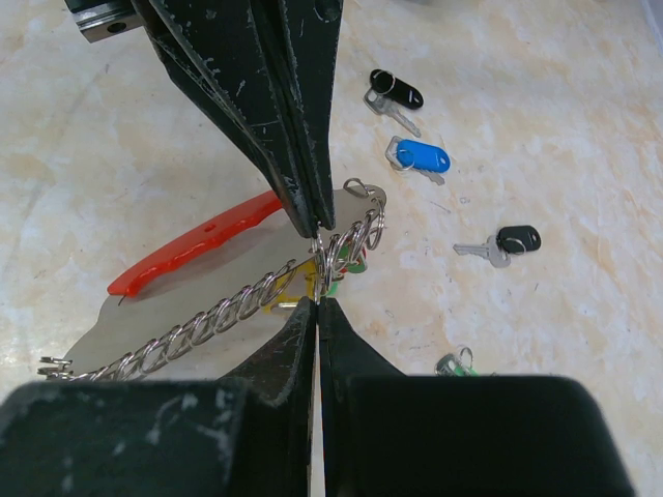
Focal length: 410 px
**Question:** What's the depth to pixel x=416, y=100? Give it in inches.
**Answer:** Around 13 inches

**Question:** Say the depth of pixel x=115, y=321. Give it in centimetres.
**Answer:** Around 19 centimetres

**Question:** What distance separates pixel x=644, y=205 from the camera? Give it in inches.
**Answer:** Around 16 inches

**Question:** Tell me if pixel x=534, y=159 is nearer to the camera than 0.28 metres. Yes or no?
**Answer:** No

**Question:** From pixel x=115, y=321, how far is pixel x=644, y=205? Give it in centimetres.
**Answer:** Around 49 centimetres

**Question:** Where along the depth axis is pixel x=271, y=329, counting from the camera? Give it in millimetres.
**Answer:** Around 235 millimetres

